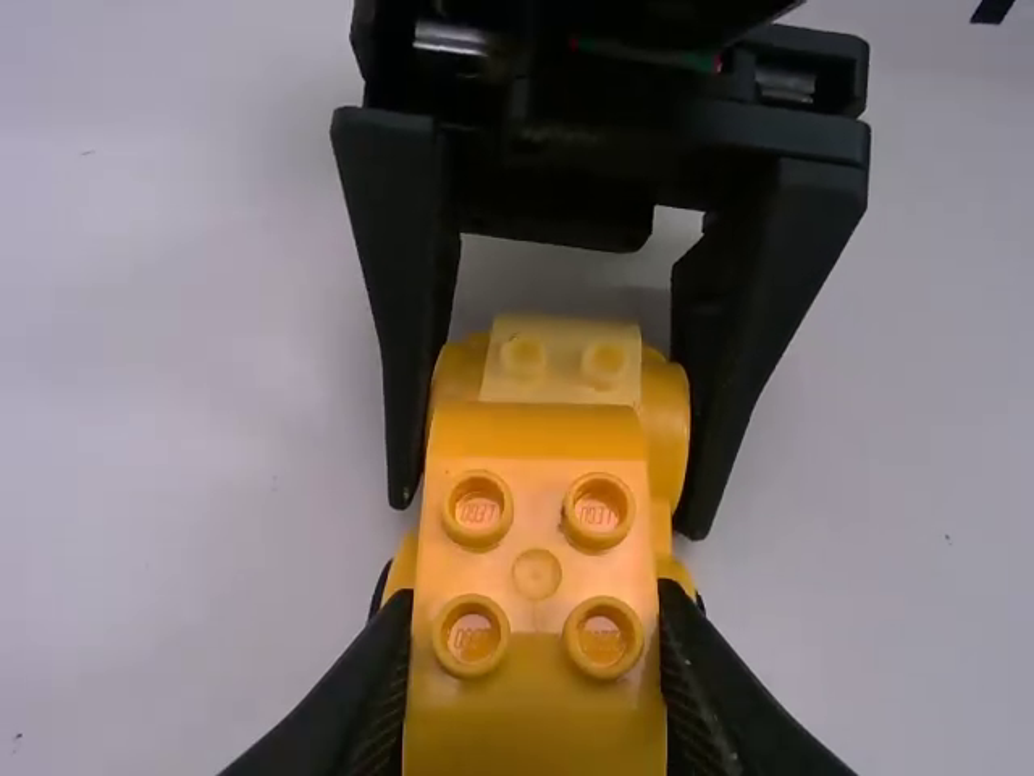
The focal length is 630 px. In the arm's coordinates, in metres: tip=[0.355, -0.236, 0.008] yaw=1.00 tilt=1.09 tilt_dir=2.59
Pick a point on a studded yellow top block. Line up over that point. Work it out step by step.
Studded yellow top block: at (537, 558)
Spot straight below the gripper: (534, 623)
Gap right in the picture ≈ 0.001 m
Gap up in the picture ≈ 0.004 m
Picture right, in the arm's axes = (cos(yaw), sin(yaw)) = (cos(1.00), sin(1.00)) = (0.540, 0.841)
Picture up, in the arm's axes = (-sin(yaw), cos(yaw)) = (-0.841, 0.540)
Move = gap right × picture right + gap up × picture up = 0.001 × (0.540, 0.841) + 0.004 × (-0.841, 0.540) = (-0.003, 0.003) m
Target = tip + move = (0.355, -0.236) + (-0.003, 0.003) = (0.352, -0.233) m
Length of the move = √((-0.003)² + 0.003²) = 0.004 m
Lined up already (within 0.02 m)? 0.004 < 0.02, so yes
